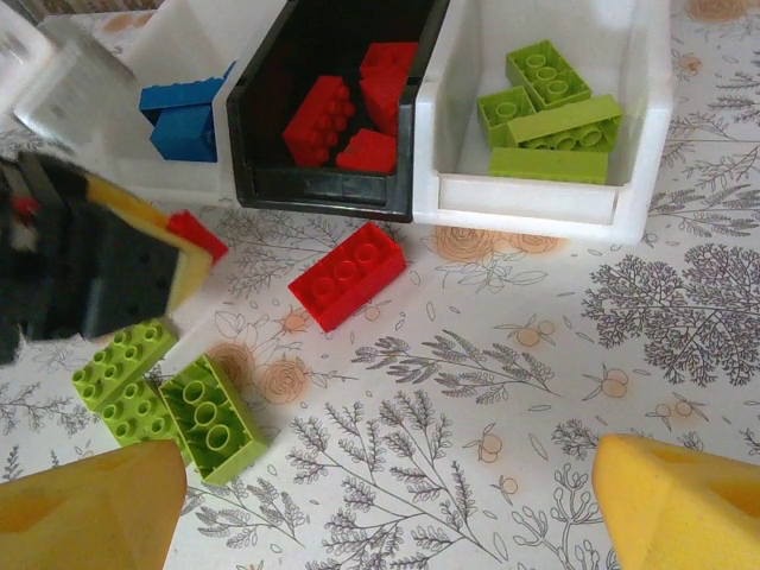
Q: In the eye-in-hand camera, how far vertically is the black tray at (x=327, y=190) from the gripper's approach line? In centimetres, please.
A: Up by 0.4 cm
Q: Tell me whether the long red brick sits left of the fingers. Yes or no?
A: Yes
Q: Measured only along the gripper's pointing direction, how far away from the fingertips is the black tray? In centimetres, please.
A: Approximately 21.2 cm
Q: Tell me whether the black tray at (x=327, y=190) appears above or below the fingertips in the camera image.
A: Above
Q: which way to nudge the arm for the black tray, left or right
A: Left
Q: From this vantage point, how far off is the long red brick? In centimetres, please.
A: Approximately 27.1 cm
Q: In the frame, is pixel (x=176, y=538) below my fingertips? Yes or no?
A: Yes
